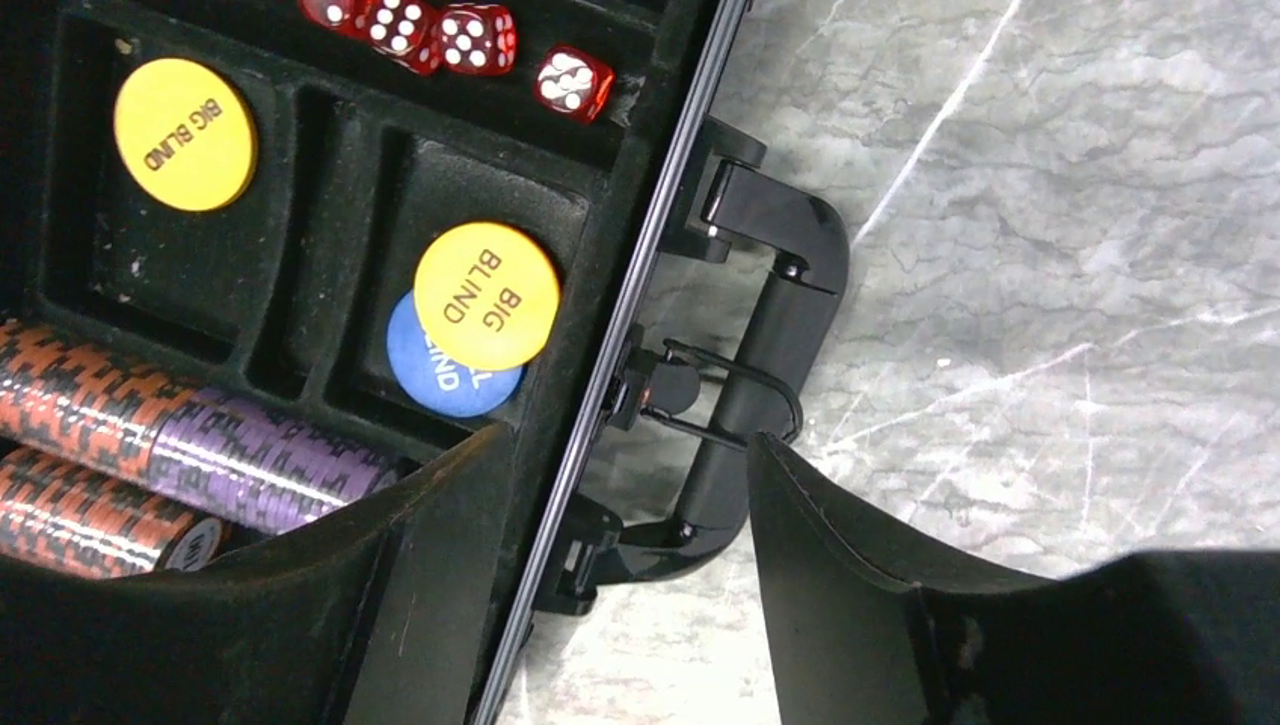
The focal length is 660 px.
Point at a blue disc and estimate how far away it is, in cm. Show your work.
Position in the image: (459, 391)
Edges: (388, 331), (500, 405)
Apparent span = sqrt((500 - 388)^2 + (405 - 331)^2) = 134 px
Actual span ≈ 4.6 cm
Depth = focal length * actual span / apparent span = 660 * 4.6 / 134 = 22.7 cm
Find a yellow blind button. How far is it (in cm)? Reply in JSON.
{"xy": [184, 124], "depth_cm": 21.2}
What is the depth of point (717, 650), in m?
0.258
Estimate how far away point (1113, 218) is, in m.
0.205
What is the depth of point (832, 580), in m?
0.076
